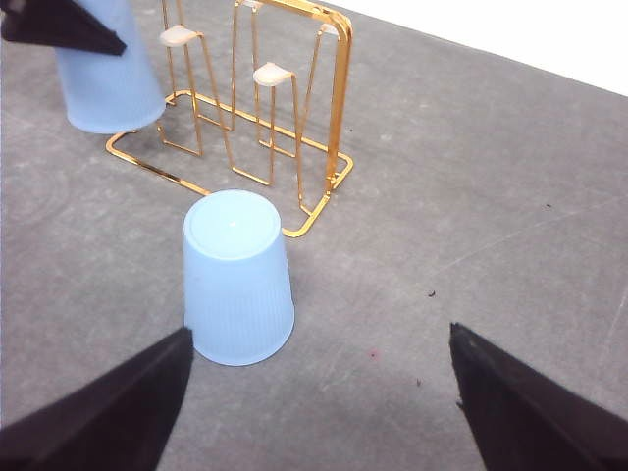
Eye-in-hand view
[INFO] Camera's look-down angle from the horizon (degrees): 50
